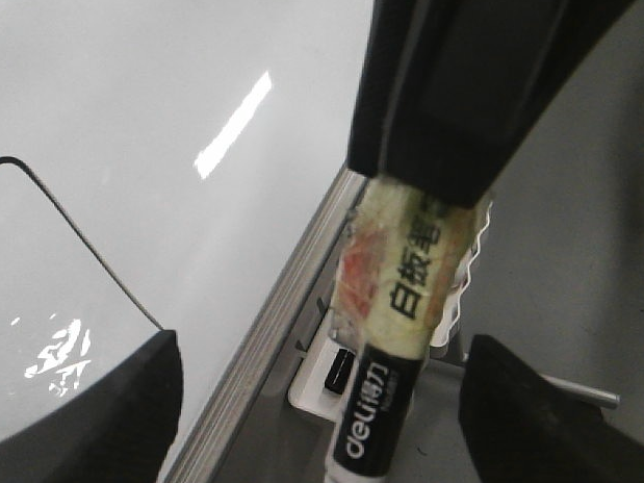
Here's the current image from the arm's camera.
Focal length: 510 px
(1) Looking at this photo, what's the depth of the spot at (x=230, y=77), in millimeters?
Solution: Around 308 millimeters.
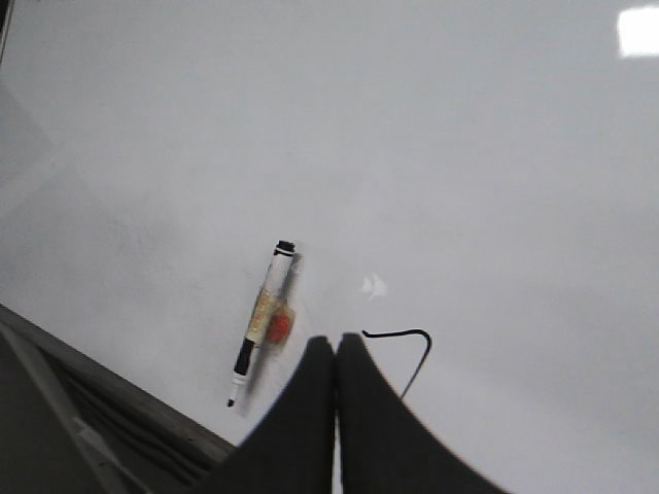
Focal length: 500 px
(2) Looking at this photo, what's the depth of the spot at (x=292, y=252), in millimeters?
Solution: Around 382 millimeters.
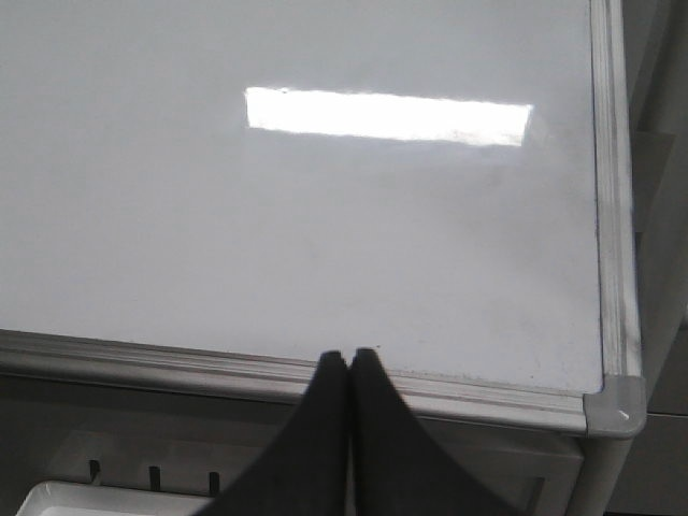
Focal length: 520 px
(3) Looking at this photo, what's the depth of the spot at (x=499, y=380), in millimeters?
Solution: Around 267 millimeters.
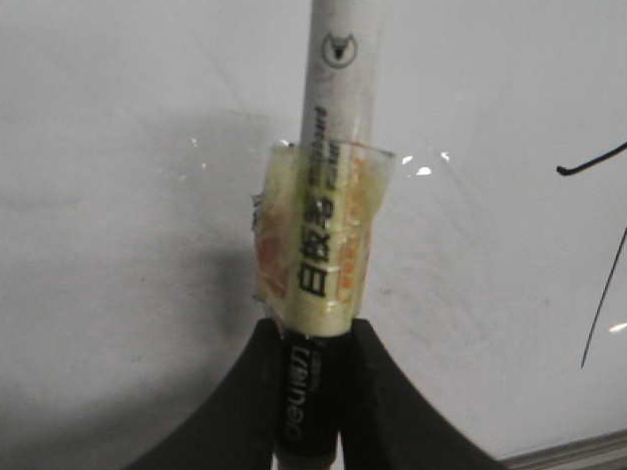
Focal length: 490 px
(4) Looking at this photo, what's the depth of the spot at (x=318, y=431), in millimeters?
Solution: Around 96 millimeters.
